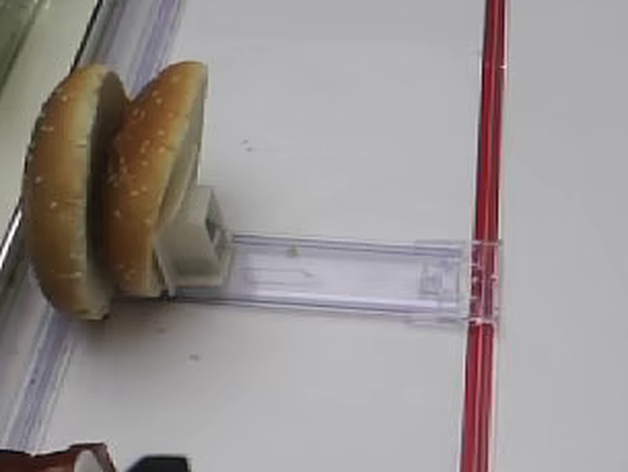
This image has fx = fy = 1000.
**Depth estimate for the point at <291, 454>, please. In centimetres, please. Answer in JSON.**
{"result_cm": 35.4}

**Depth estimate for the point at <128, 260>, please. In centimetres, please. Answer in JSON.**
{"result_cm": 34.9}

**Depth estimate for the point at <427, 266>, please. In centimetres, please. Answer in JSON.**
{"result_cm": 39.5}

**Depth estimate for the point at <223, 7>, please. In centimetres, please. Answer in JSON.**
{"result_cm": 49.9}

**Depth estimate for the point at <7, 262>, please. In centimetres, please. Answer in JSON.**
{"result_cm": 39.4}

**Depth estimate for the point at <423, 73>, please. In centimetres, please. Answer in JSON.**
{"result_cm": 46.2}

